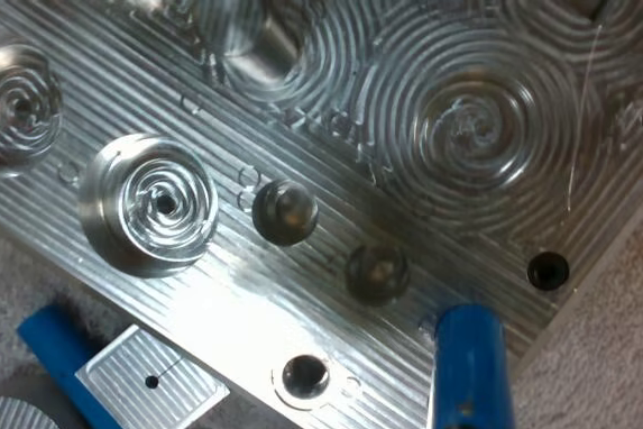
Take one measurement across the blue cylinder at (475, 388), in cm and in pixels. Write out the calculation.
Actual size: about 1.8 cm
Endpoints: (431, 395), (508, 384)
Apparent size = sqrt((508 - 431)^2 + (395 - 384)^2) = 78 px
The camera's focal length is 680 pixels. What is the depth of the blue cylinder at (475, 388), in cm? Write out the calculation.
Distance = focal length * actual size / apparent size = 680 * 1.8 / 78 = 15.7 cm
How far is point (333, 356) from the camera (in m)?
0.20
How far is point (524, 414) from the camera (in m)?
0.25
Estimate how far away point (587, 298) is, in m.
0.24
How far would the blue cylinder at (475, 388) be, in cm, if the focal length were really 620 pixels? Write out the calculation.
Distance = focal length * actual size / apparent size = 620 * 1.8 / 78 = 14.3 cm
